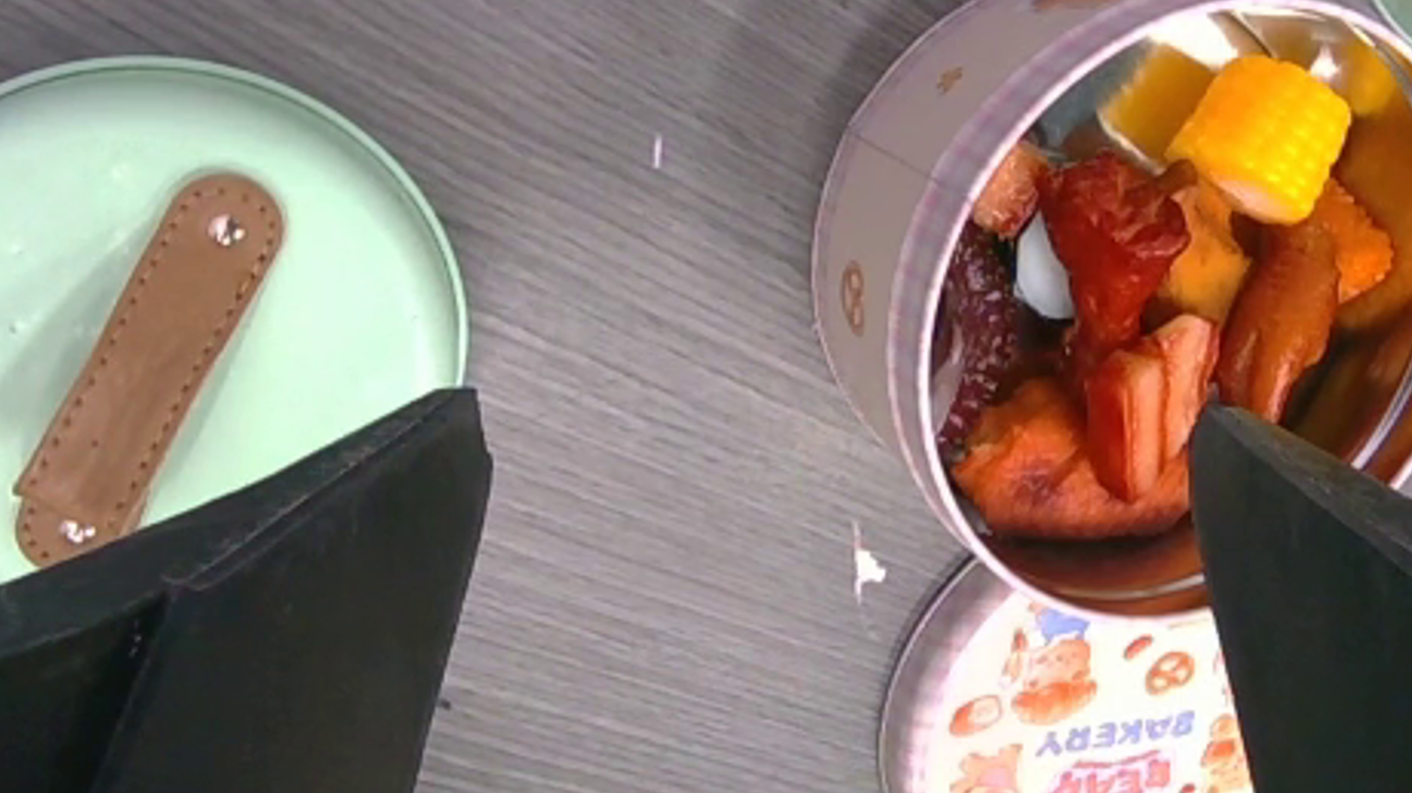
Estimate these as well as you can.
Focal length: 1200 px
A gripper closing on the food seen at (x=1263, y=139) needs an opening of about 3 cm.
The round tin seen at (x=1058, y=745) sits 33 cm from the camera.
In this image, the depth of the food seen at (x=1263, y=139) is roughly 27 cm.
